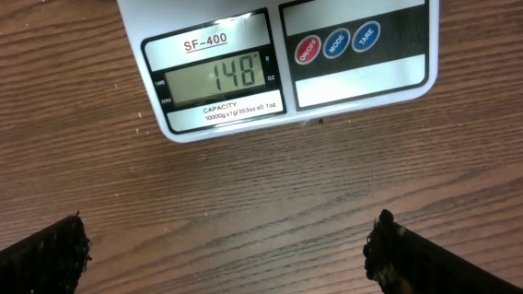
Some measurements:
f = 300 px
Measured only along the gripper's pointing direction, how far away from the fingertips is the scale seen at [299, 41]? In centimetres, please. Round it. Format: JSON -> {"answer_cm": 8}
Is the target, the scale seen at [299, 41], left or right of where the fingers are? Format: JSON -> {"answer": "right"}
